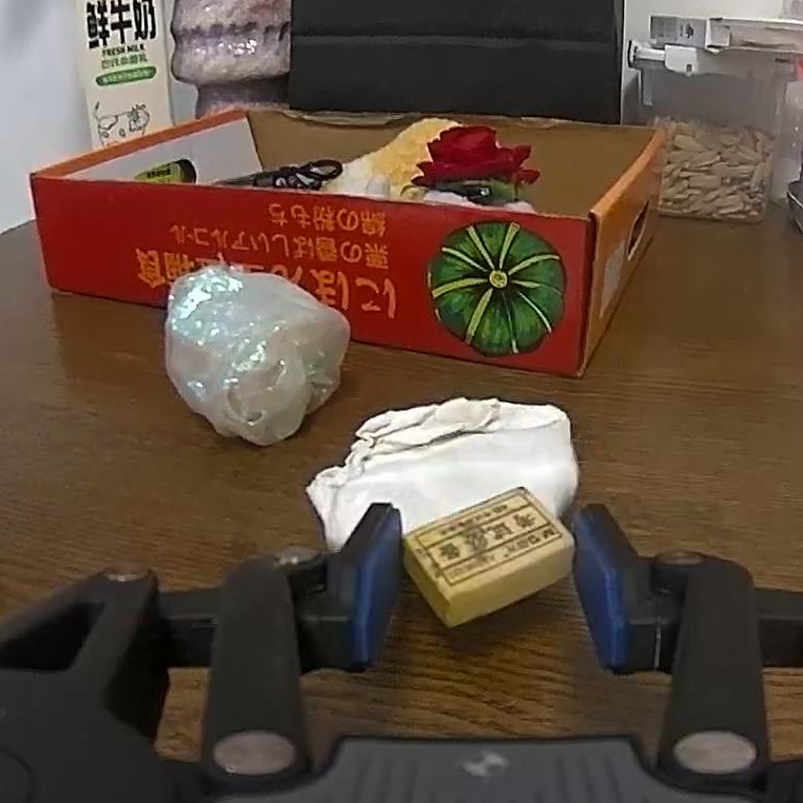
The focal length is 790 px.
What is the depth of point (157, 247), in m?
0.369
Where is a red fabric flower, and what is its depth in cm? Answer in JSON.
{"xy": [465, 151], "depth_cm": 36.9}
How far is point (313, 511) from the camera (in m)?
0.241
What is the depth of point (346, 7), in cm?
54.9
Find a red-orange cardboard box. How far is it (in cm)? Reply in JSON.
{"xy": [517, 289], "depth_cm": 31.3}
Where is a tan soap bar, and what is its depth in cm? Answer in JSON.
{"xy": [500, 551], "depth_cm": 14.4}
